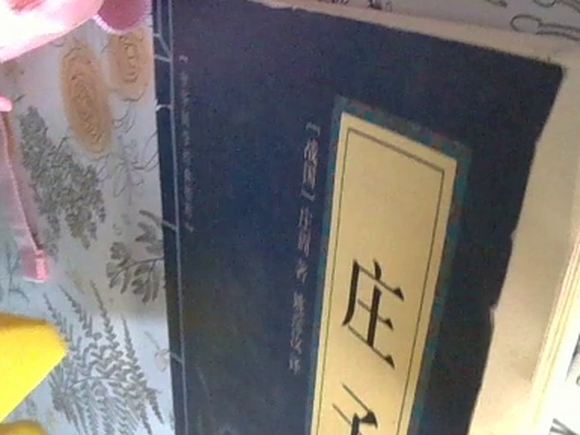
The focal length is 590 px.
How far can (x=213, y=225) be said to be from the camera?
0.158 metres

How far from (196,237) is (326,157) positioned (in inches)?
2.80

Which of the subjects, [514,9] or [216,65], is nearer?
[514,9]

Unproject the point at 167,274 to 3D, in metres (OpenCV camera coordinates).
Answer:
(-0.039, 0.019, 0.196)

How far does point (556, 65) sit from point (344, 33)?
1.57 inches

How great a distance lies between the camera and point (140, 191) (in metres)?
0.218

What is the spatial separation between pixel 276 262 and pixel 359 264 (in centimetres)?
3.1

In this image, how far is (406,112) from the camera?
0.090 meters

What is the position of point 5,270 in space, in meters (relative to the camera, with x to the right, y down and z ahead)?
(-0.172, 0.033, 0.379)

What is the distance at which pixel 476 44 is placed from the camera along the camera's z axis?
79 millimetres

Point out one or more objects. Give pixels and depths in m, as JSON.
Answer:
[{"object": "pale yellow title panel", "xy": [377, 343], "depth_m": 0.103}, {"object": "thin pink strap", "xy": [27, 214], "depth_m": 0.321}]

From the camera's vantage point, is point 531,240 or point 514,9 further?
point 514,9

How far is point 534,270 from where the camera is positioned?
0.078 m

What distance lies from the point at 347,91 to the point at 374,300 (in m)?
0.036

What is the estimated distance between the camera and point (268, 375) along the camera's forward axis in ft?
0.472

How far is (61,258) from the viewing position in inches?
11.72

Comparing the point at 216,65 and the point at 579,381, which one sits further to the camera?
the point at 216,65

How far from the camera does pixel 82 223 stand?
26.7 centimetres
